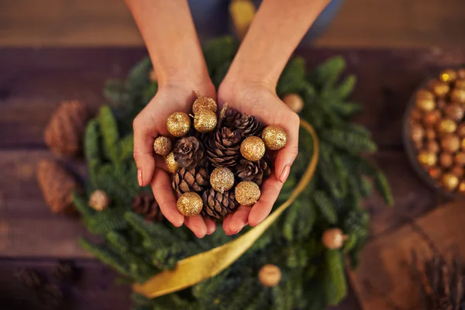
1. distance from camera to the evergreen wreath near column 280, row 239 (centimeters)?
63.3 centimeters
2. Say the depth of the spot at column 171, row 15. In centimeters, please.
60.0 centimeters
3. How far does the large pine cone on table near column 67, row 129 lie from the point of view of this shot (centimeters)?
68.3 centimeters
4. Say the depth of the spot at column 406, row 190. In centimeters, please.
73.4 centimeters
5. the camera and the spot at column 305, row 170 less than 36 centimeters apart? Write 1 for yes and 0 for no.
0
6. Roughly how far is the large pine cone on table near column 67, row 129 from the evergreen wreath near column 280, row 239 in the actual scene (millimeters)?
344 millimeters
